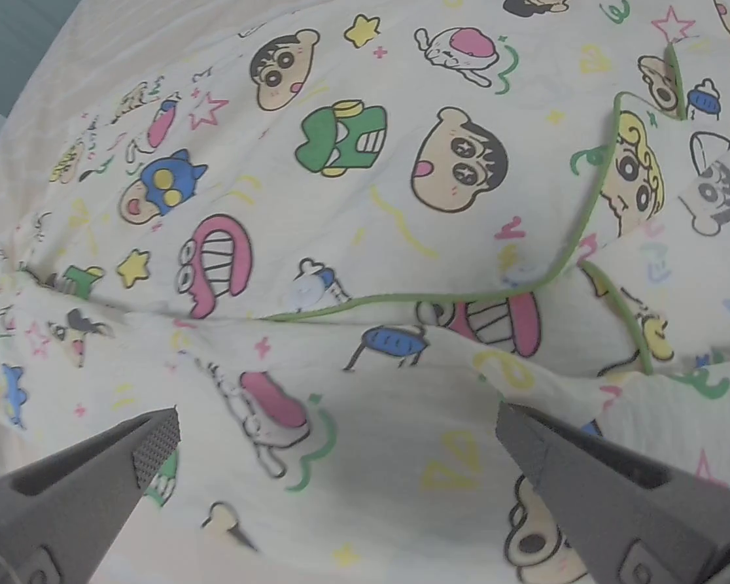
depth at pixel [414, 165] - 5.5 inches.
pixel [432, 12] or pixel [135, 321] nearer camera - Pixel [135, 321].
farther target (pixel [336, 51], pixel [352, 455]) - Pixel [336, 51].
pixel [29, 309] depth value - 5.5 inches.
